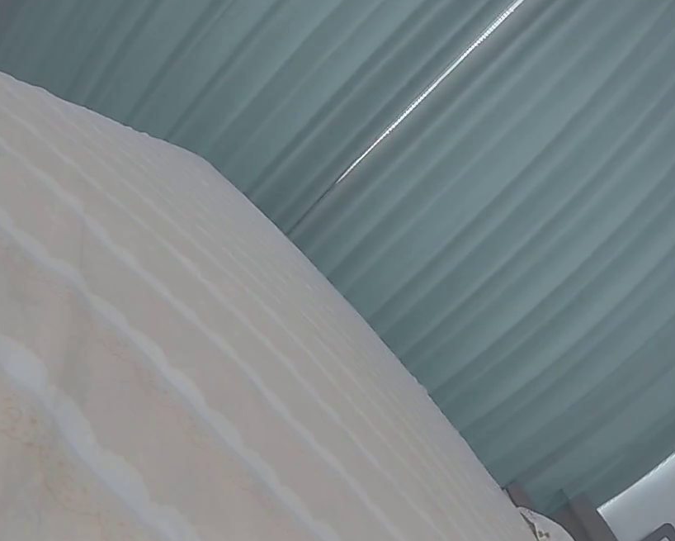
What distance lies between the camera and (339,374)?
0.490 m

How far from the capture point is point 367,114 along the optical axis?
5.038 ft

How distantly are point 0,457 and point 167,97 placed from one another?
1.675m

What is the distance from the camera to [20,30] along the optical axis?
4.941ft

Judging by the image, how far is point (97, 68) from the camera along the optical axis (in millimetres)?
1521

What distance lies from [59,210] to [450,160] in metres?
1.454

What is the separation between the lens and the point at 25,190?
228 millimetres

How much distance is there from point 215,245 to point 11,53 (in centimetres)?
185.7

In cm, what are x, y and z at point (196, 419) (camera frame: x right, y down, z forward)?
(-6.5, 7.0, 19.0)

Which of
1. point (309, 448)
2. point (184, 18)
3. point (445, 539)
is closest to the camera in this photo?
point (309, 448)

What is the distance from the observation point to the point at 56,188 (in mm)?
266

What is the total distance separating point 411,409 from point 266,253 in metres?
0.369

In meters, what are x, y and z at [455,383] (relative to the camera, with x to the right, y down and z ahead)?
(0.443, 0.388, 1.606)

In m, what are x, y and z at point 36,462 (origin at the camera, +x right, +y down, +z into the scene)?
(-0.088, 0.055, 0.098)

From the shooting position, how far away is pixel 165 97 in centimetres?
152.4

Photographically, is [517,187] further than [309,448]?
Yes

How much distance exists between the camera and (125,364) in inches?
6.92

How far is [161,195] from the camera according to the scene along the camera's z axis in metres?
0.484

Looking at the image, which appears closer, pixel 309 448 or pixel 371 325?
pixel 309 448

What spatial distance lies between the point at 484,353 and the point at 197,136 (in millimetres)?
1270

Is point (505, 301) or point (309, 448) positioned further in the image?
point (505, 301)

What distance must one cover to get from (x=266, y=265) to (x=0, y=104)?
41.2 cm

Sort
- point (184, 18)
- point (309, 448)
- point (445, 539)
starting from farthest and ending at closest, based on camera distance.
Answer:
1. point (184, 18)
2. point (445, 539)
3. point (309, 448)
